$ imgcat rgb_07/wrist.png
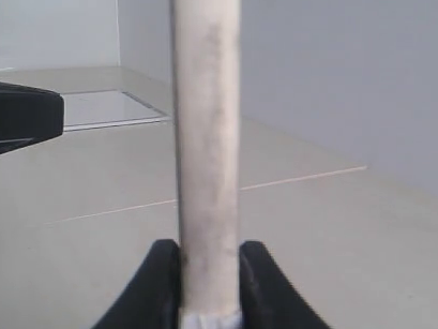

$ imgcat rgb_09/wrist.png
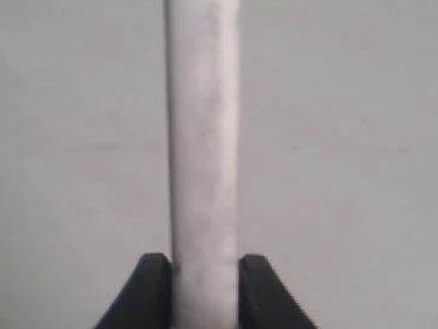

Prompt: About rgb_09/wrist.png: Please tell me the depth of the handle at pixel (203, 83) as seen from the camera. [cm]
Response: 8.1 cm or so.

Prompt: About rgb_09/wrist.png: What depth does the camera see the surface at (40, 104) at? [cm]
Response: That's 39.0 cm.

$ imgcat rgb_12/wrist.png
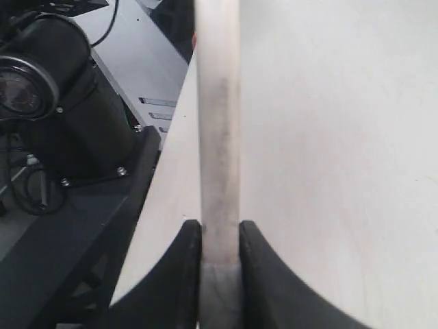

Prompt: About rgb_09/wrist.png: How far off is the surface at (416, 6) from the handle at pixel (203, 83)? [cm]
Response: Best guess: 35.6 cm.

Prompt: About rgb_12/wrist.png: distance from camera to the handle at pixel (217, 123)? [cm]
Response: Looks like 8.1 cm.

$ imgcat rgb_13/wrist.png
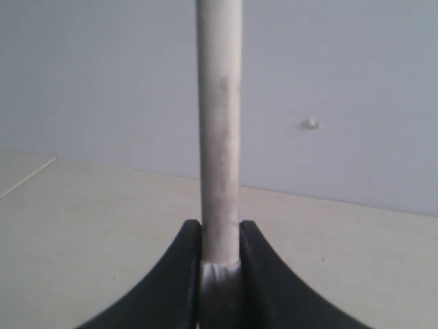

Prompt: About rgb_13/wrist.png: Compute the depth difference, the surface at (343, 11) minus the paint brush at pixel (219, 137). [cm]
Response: 29.8 cm more distance.

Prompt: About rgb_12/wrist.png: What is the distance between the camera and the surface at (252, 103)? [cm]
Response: The camera is 43.4 cm from the surface at (252, 103).

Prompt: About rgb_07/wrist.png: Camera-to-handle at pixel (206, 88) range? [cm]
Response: Somewhere near 7.9 cm.

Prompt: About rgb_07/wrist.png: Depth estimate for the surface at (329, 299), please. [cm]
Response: About 51.4 cm.

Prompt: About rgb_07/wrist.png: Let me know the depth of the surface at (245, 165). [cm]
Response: I'd estimate 88.4 cm.

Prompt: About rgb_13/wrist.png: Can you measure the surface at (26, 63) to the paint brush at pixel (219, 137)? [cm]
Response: 63.7 cm

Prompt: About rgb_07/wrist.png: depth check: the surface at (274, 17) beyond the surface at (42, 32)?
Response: no

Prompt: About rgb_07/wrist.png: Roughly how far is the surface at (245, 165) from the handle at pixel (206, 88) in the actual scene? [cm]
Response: Around 80.6 cm.

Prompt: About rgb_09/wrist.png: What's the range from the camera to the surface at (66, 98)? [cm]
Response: Depth: 39.0 cm.

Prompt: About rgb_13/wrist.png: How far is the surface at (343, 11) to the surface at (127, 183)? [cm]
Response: My estimate is 43.6 cm.

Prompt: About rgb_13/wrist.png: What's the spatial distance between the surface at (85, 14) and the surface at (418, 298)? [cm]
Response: Just about 56.5 cm.

